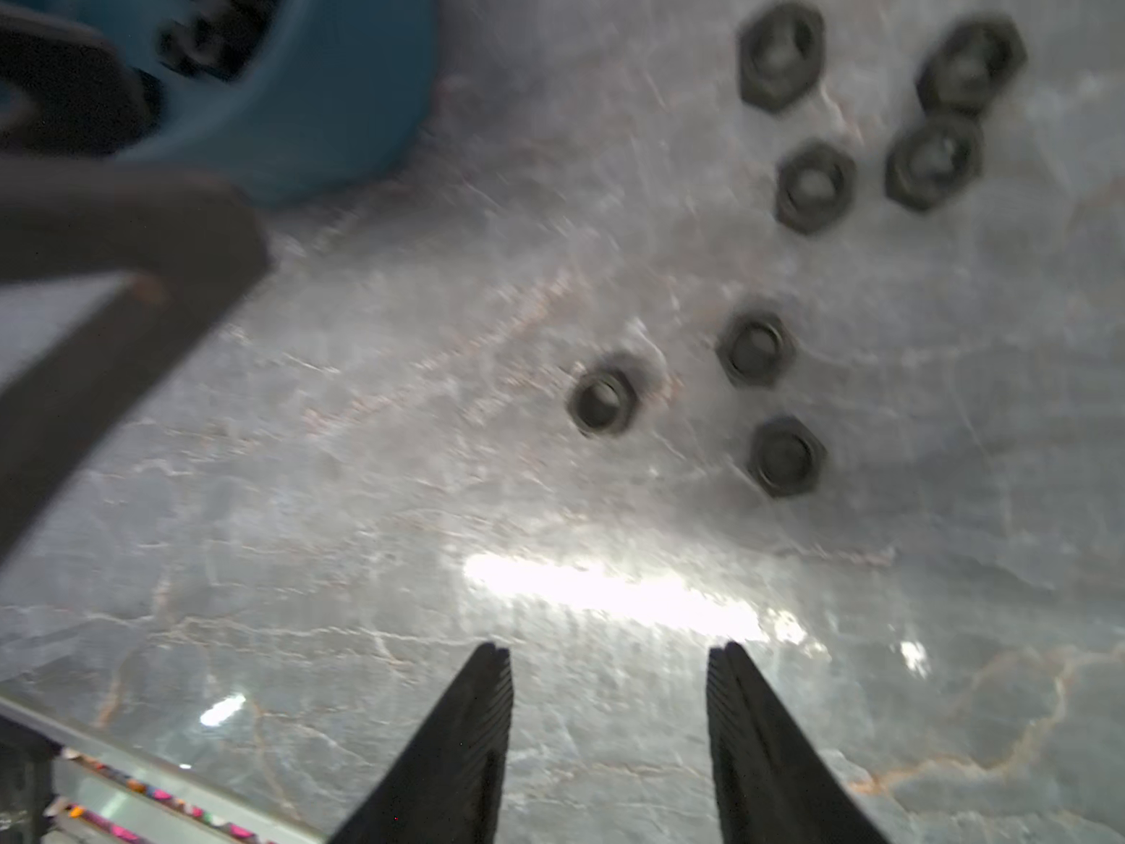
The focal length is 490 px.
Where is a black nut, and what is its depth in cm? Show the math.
Location: (781, 37)
Edge pixels: (738, 58), (824, 55)
Size in pixels = √((824 − 738)² + (58 − 55)²) = 86 px
Actual size ≈ 2.4 cm
Depth = focal length × actual size ÷ size in pixels = 490 × 2.4 ÷ 86 = 13.7 cm
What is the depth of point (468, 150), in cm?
18.2
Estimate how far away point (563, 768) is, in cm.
17.8
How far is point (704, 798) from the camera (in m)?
0.16
